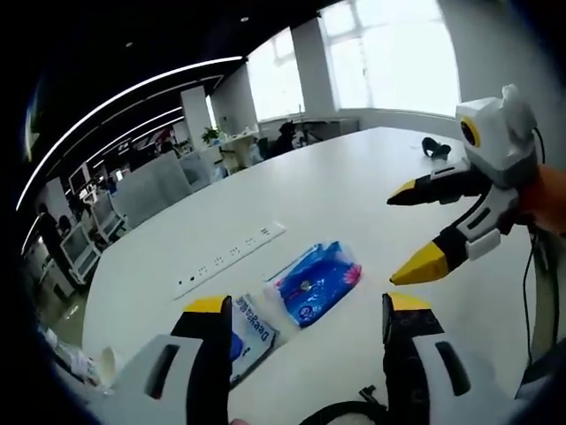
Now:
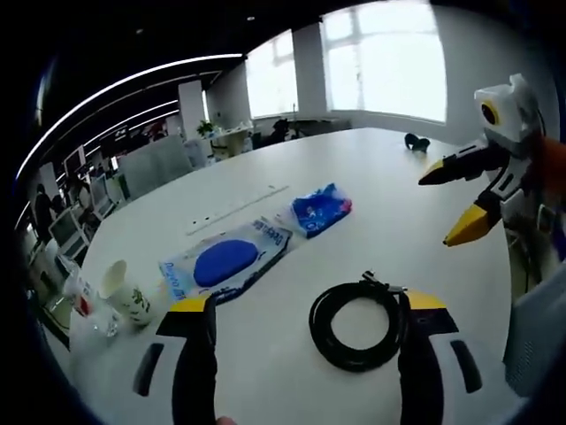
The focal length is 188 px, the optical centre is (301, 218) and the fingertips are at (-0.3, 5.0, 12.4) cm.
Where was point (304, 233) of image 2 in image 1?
[296, 323]
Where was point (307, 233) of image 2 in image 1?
[299, 323]
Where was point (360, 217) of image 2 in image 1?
[373, 282]
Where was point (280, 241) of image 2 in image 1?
[266, 337]
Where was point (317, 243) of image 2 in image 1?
[312, 335]
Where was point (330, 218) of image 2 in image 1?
[330, 297]
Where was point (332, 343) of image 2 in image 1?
out of view
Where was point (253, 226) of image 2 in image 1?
[238, 304]
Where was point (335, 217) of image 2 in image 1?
[337, 294]
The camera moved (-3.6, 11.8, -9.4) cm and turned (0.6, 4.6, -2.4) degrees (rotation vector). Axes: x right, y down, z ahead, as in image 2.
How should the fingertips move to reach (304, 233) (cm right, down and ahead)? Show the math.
In image 1: (296, 323)
Lens distortion: too large to triangulate
Depth by eye ≈ 31.6 cm
Right of the camera = (x - centre x) * depth / focal length = (304 - 301) * 31.6 / 188 = 0.5 cm
Down from the camera = (y - centre y) * depth / focal length = (233 - 218) * 31.6 / 188 = 2.5 cm
Offset = (right, down, depth) - fingertips = (0.5, 2.5, 31.6) - (-0.3, 5.0, 12.4) = (0.8, -2.5, 19.2) cm
Between the fingers? no
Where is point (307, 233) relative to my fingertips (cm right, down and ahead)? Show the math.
In image 1: (299, 323)
Lens distortion: too large to triangulate
Depth by eye ≈ 31.4 cm
Right of the camera = (x - centre x) * depth / focal length = (307 - 301) * 31.4 / 188 = 1.0 cm
Down from the camera = (y - centre y) * depth / focal length = (233 - 218) * 31.4 / 188 = 2.5 cm
Offset = (right, down, depth) - fingertips = (1.0, 2.5, 31.4) - (-0.3, 5.0, 12.4) = (1.3, -2.5, 19.0) cm
Between the fingers? no
